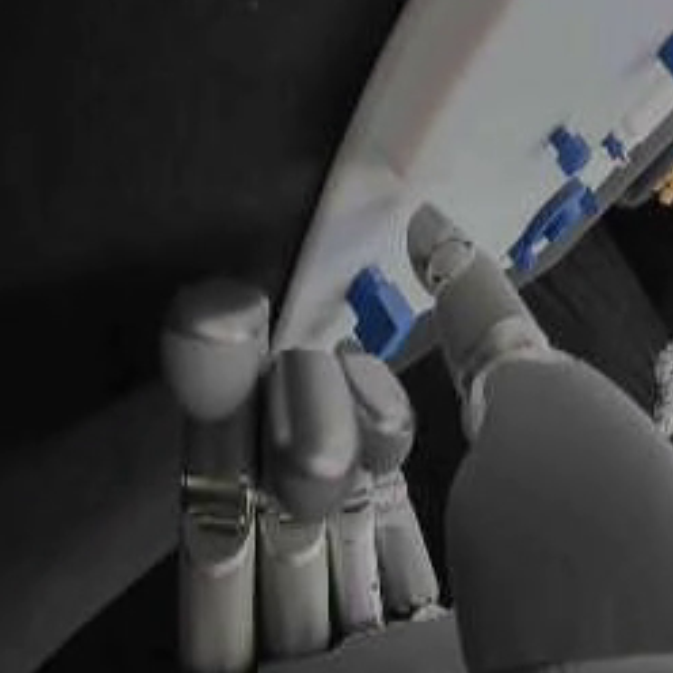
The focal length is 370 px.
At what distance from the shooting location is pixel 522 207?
19.9 cm

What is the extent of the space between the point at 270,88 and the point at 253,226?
3.6 cm

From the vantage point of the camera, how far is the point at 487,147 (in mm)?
107

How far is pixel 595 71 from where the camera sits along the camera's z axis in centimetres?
10.0

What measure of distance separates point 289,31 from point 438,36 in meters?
0.032

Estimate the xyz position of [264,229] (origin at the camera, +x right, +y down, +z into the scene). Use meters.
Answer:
(-0.022, -0.026, 0.111)

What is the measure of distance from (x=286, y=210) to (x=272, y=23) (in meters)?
0.049

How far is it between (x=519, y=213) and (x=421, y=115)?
0.507 feet

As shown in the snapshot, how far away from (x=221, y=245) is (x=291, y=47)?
4.8 cm

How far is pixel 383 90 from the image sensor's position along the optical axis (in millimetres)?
84

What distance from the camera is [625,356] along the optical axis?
1628mm

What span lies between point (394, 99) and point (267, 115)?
3.0 centimetres

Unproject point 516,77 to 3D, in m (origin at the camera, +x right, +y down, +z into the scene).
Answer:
(0.044, -0.059, 0.083)

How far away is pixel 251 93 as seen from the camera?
0.250 feet

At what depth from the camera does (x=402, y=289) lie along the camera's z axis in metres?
0.178

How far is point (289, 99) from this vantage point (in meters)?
0.083

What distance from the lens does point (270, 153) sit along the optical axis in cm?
9.2

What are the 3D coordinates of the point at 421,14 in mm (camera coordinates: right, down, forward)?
(15, -58, 70)
